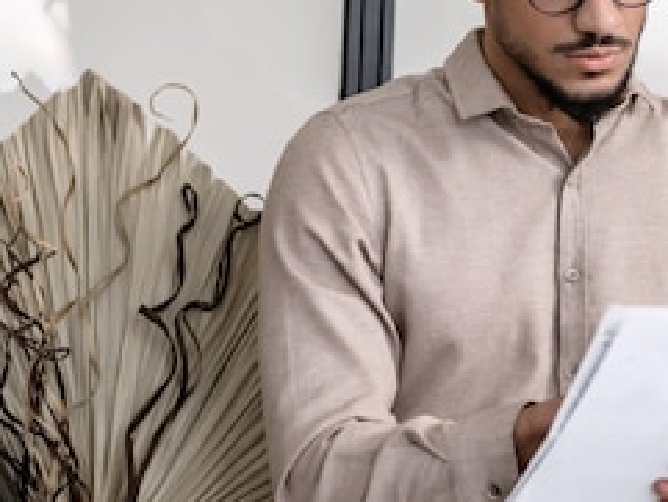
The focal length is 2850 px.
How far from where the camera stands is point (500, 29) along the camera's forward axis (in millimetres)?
2678

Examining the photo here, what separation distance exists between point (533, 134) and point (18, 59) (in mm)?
760

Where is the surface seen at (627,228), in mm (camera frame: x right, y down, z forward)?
(279, -21, 2700)

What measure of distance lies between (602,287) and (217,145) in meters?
0.75

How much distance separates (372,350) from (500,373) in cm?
13

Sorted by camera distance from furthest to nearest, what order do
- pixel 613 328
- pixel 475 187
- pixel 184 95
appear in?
pixel 184 95, pixel 475 187, pixel 613 328

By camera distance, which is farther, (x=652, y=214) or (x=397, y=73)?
(x=397, y=73)

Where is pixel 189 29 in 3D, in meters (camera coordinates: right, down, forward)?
(-0.17, -0.26, 3.30)

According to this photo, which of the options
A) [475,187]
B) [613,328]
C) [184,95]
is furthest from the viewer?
[184,95]

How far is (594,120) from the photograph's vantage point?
106 inches

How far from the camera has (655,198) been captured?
2.73 meters

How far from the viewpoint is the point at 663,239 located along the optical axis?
8.91 feet

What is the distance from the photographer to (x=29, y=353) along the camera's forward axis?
9.51 ft

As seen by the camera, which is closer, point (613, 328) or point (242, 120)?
point (613, 328)

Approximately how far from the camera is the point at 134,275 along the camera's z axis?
2977mm

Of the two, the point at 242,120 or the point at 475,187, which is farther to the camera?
the point at 242,120

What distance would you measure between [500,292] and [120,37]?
2.57 ft

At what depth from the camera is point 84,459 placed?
115 inches

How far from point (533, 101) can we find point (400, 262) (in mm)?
209

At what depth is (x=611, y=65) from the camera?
2618 mm

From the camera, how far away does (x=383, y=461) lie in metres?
2.47

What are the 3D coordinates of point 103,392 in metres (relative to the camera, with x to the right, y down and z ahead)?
(-0.24, 0.15, 2.94)

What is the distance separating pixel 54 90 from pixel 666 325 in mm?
1140
